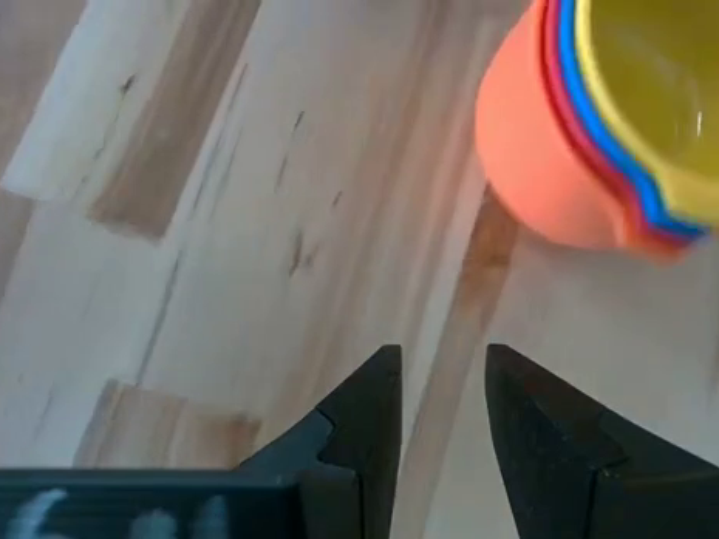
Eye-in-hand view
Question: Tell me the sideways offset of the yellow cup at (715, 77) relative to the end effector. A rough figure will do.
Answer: 8 centimetres to the right

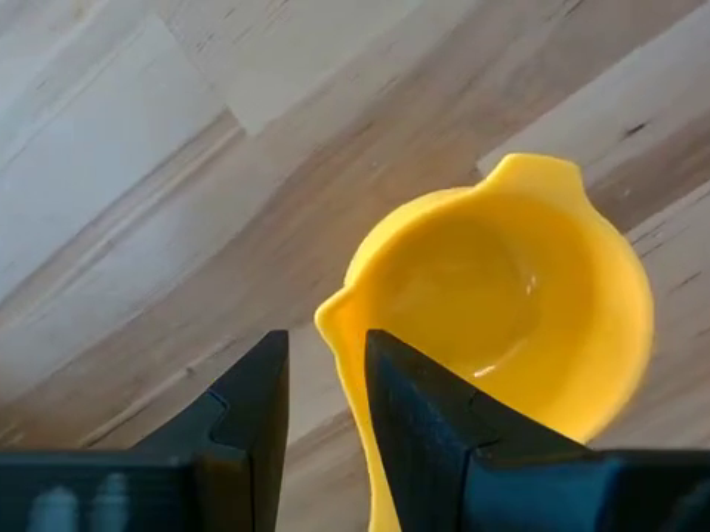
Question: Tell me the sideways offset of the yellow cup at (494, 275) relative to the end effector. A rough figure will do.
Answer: 5 centimetres to the right

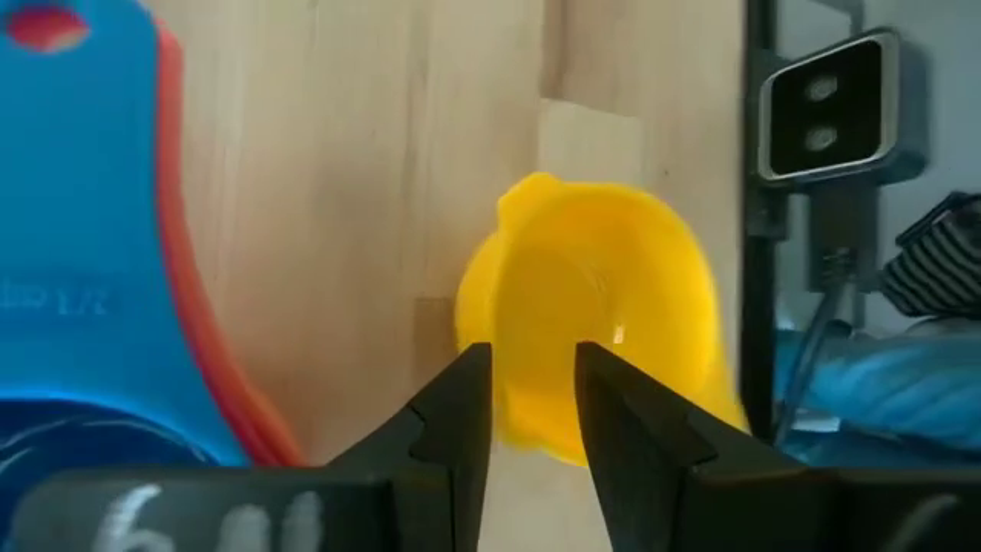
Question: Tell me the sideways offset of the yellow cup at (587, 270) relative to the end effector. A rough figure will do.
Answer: 2 centimetres to the right

